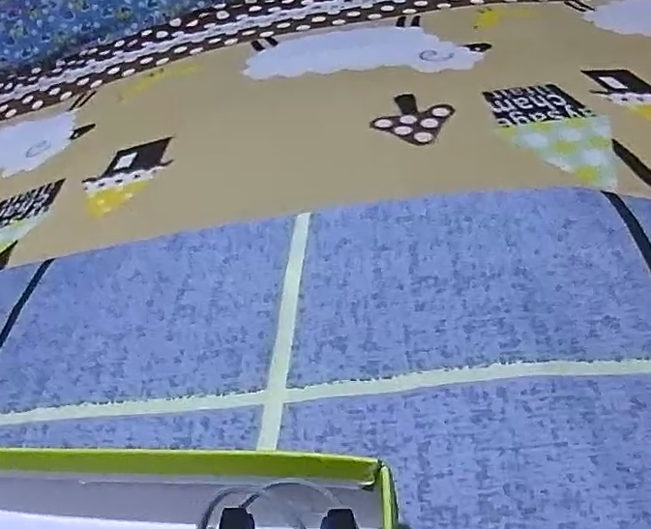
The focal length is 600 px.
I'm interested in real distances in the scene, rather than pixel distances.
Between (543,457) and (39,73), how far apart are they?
4.356ft

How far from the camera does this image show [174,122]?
2.311 ft

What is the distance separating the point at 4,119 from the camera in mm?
977

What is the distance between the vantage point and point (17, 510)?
0.18 metres

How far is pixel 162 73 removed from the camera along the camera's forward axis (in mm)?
919

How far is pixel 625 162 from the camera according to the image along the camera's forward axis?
1.426 ft

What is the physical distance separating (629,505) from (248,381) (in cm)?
14.0

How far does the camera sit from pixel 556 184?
1.379 ft

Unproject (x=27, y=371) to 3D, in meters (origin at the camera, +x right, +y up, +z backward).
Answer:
(-0.138, -0.046, -0.249)

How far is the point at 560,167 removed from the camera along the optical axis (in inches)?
17.33

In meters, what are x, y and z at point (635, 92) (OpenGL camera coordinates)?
(0.327, 0.196, -0.558)

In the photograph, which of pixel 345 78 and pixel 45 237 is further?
pixel 345 78

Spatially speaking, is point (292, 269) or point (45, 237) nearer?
point (292, 269)

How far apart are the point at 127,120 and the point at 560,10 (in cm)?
70.7

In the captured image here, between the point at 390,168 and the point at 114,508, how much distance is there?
372 millimetres

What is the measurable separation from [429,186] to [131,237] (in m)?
0.24

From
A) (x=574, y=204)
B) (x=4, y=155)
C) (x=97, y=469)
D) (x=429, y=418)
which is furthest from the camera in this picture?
(x=4, y=155)

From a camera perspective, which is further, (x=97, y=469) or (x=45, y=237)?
(x=45, y=237)

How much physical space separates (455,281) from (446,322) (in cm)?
2.4

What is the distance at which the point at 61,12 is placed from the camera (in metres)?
1.15

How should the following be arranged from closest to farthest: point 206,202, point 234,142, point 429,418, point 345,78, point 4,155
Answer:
1. point 429,418
2. point 206,202
3. point 234,142
4. point 345,78
5. point 4,155

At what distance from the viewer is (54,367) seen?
246 millimetres

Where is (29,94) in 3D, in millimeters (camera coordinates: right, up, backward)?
(-570, 362, -1047)
